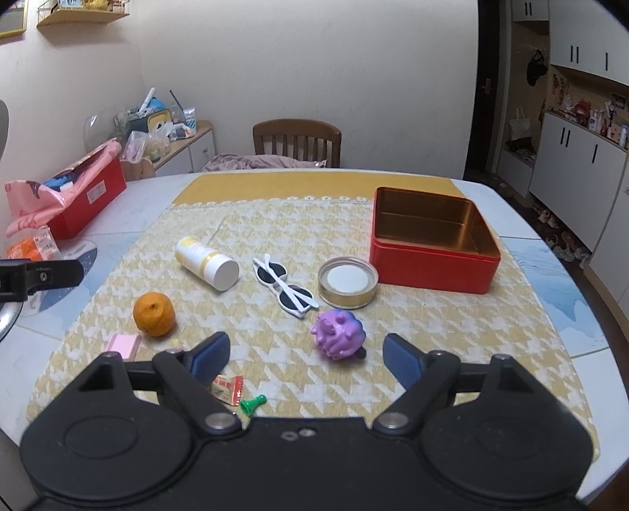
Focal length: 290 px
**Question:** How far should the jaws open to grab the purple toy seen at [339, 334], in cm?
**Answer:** 4.8 centimetres.

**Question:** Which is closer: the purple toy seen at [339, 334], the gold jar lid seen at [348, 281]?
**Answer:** The purple toy.

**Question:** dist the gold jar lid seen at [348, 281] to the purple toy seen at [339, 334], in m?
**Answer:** 0.109 metres.

